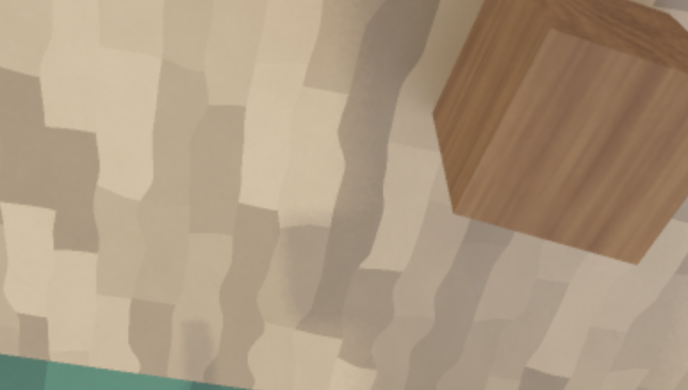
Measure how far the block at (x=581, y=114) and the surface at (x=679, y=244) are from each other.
~4 inches
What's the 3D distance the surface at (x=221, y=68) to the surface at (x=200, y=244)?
~3 inches
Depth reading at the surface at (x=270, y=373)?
~11 inches
